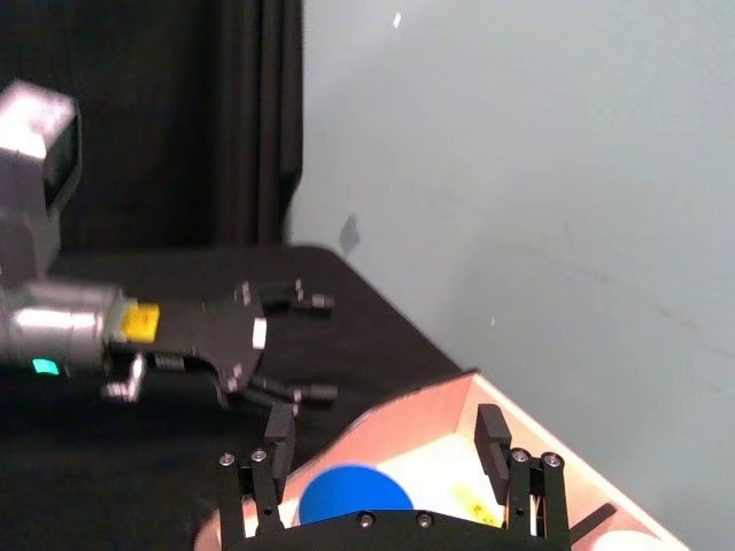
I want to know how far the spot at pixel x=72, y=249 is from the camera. 79.3 centimetres
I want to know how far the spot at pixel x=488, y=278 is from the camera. 50.8 centimetres
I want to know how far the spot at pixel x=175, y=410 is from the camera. 41.9 centimetres
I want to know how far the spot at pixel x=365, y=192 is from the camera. 72.1 centimetres
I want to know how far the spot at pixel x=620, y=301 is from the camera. 37.6 centimetres
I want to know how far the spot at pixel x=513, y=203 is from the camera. 46.4 centimetres
